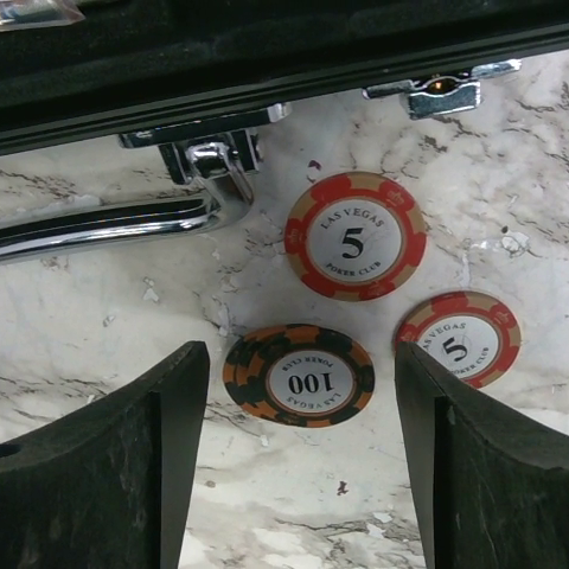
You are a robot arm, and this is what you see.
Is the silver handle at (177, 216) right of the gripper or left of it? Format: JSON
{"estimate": "left"}
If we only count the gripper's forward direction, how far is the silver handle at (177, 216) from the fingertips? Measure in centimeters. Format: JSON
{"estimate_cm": 2.0}
